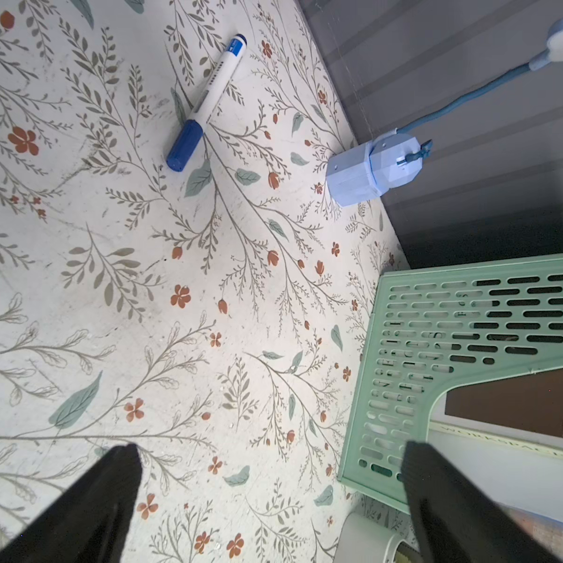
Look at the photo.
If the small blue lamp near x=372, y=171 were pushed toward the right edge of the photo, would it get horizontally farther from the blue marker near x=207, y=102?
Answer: Yes.
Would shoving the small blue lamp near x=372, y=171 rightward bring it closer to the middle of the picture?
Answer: No.
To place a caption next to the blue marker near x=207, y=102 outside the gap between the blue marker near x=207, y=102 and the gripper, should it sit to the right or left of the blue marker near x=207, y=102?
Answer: Left.
